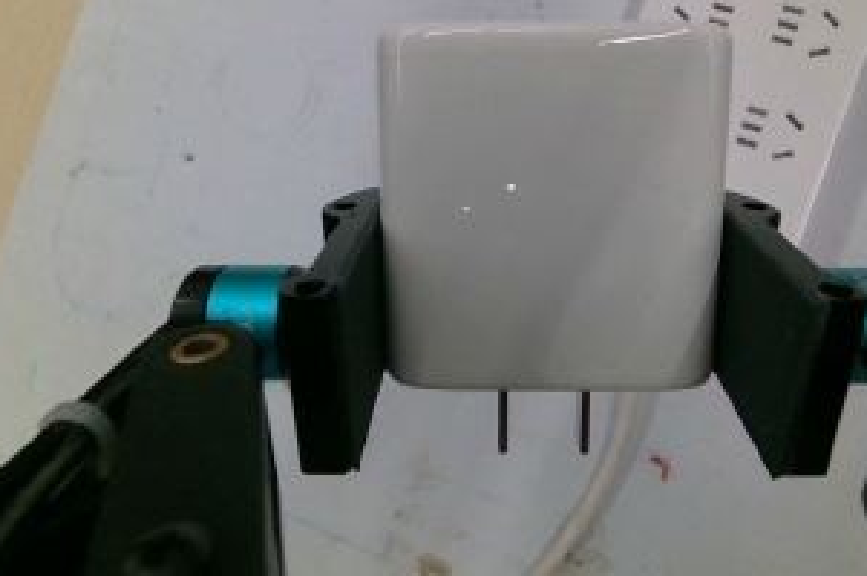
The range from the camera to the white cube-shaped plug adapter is 8.4cm.
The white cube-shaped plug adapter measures 4.8cm across.
